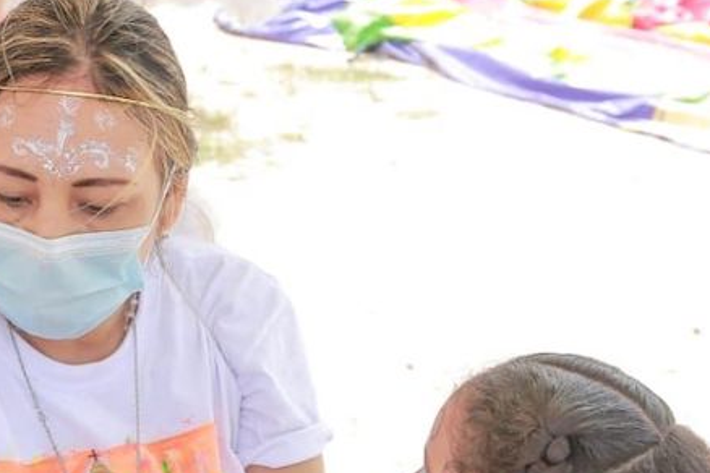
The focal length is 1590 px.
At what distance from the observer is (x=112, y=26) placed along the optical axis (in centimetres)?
178

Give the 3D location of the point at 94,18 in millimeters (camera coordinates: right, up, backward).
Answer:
(-292, 246, -1785)

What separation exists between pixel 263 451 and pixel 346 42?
768 centimetres

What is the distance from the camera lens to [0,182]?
1.72m

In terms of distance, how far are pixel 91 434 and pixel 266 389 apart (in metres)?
0.23

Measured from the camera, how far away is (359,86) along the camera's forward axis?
8627 mm

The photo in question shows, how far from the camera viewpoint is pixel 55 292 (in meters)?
1.71

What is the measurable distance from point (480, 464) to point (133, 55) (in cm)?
64

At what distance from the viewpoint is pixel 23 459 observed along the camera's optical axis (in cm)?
171

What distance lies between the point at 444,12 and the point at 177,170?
779 cm

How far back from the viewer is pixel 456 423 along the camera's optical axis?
1489mm

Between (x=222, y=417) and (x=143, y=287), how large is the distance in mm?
184

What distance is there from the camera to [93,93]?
5.69ft

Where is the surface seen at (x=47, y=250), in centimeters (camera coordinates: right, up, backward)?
(-33, -1, -169)

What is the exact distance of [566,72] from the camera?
330 inches

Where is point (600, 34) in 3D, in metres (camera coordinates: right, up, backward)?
(1.34, 1.10, -9.08)

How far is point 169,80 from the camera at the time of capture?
181 cm
